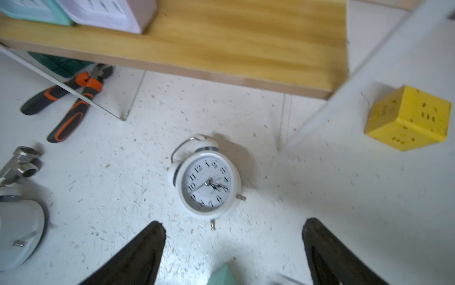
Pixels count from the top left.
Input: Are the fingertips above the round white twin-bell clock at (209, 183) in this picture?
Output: no
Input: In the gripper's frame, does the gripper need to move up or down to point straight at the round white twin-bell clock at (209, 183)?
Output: down
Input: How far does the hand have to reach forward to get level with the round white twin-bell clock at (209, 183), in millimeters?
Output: 100
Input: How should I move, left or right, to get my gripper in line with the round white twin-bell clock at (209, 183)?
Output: left
